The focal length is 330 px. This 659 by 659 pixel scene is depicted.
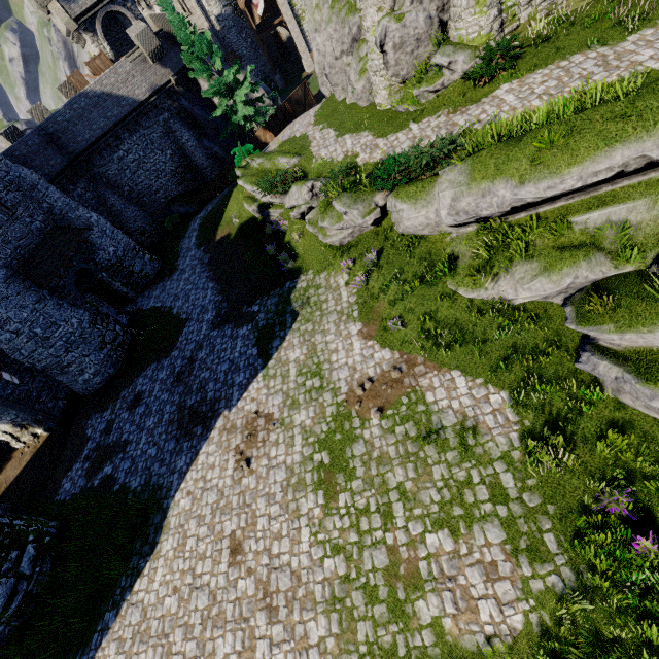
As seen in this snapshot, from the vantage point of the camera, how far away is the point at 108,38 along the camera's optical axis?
97.6 feet

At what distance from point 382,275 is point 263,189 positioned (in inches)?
371

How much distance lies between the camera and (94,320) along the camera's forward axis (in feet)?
65.6

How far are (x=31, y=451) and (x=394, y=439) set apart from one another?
22.9m

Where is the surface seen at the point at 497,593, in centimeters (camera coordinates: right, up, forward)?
(348, -547, 682)

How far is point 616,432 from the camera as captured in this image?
7.43 metres

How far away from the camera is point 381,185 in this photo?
13.1 metres

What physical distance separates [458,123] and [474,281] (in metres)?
6.74

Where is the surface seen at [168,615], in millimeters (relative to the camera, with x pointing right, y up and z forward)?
(-4765, -8448, 9742)

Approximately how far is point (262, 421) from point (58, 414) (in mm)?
16083

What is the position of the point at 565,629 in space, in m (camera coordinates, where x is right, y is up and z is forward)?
(4.40, -5.59, 6.14)

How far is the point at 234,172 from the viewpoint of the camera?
25219 mm

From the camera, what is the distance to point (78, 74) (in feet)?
86.9

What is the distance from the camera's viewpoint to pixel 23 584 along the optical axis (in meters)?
12.7

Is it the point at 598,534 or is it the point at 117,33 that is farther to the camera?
the point at 117,33

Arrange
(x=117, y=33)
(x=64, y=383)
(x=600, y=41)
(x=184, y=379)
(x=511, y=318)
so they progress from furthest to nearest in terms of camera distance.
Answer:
1. (x=117, y=33)
2. (x=64, y=383)
3. (x=184, y=379)
4. (x=600, y=41)
5. (x=511, y=318)

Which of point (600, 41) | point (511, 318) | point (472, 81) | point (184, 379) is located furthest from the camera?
point (184, 379)

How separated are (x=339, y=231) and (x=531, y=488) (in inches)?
463

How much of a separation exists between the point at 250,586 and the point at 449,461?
6.48 meters

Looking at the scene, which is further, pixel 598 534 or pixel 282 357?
pixel 282 357

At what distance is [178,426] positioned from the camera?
47.3ft

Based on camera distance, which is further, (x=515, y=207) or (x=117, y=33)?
(x=117, y=33)

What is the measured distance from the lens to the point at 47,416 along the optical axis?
19250mm
